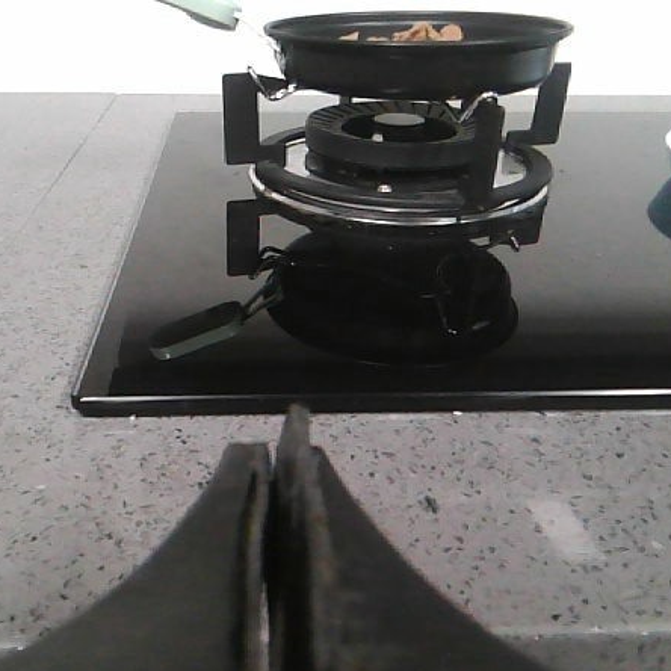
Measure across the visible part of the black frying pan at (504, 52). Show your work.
True size ≈ 13.7 cm
Edge pixels: (278, 55), (553, 55)
Size in the image = 553 - 278 = 275 px
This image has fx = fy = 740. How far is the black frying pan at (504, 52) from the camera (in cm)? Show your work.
Depth = focal length * true size / size in the image = 740 * 13.7 / 275 = 36.9 cm
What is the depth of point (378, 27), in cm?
47.9
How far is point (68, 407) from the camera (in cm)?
24.6
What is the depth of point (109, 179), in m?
0.466
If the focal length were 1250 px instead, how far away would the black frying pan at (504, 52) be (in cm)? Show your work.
Depth = focal length * true size / size in the image = 1250 * 13.7 / 275 = 62.3 cm
